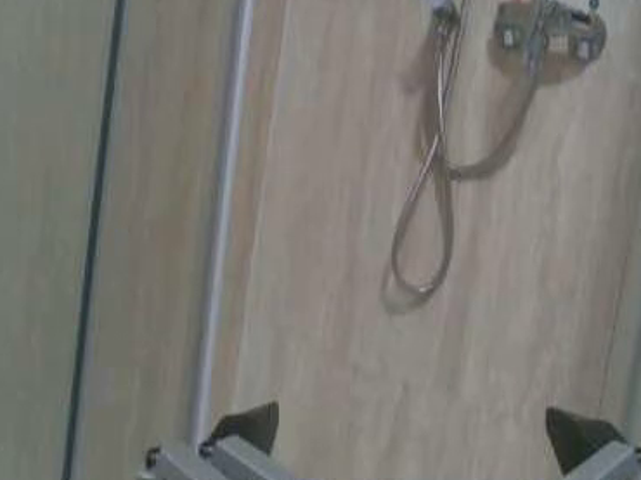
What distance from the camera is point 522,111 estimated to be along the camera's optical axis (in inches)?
42.62

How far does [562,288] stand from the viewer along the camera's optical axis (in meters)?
1.05

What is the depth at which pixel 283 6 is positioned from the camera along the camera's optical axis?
1278 millimetres

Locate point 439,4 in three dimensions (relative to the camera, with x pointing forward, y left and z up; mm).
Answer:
(1044, -227, 333)

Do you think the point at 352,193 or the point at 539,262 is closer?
the point at 539,262

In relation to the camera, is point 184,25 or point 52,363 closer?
point 52,363

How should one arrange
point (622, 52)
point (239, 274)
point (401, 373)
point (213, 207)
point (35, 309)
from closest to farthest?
point (213, 207) → point (35, 309) → point (622, 52) → point (401, 373) → point (239, 274)

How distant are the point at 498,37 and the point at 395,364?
0.55 metres

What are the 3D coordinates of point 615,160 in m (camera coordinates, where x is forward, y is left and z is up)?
(1.015, -0.563, 0.114)

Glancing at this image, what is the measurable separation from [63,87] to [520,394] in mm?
881

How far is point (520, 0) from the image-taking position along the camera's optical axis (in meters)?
1.08

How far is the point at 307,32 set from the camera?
1.27 metres

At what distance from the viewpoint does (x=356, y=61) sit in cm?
122.4

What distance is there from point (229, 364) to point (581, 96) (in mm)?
853

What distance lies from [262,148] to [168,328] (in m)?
0.37

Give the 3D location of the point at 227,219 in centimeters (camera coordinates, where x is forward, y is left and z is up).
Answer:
(48.8, 7.5, 1.3)

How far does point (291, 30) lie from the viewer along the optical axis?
50.63 inches

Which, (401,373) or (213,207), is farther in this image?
(401,373)

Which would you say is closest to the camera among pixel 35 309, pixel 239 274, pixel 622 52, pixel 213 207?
pixel 213 207

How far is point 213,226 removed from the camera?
18.83 inches

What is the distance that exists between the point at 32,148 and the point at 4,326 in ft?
0.60

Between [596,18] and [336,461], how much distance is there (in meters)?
0.86

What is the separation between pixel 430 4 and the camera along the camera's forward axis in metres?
1.05
